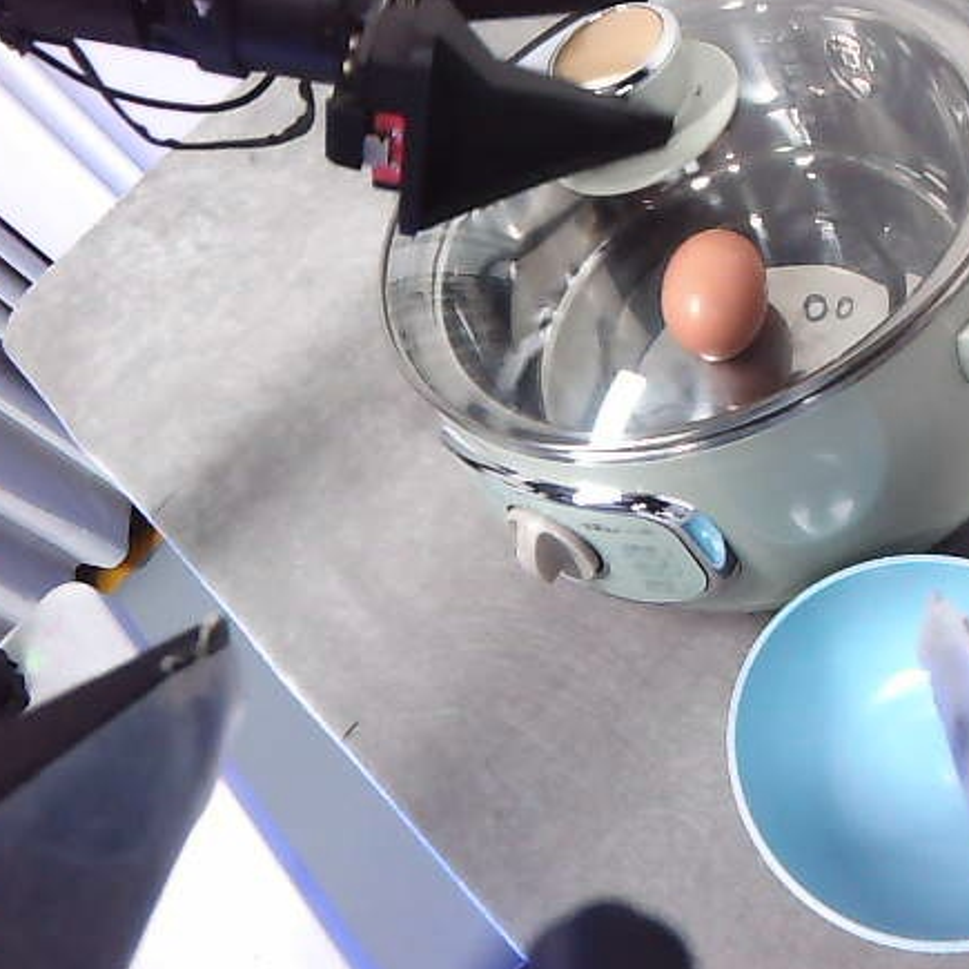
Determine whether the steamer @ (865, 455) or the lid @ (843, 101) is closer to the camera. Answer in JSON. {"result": "steamer"}
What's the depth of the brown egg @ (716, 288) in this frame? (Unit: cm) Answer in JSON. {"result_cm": 38.3}
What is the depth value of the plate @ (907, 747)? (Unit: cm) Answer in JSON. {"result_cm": 34.7}
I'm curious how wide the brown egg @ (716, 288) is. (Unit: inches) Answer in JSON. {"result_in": 1.6}
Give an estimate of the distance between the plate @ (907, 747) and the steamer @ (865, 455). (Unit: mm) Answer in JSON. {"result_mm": 110}
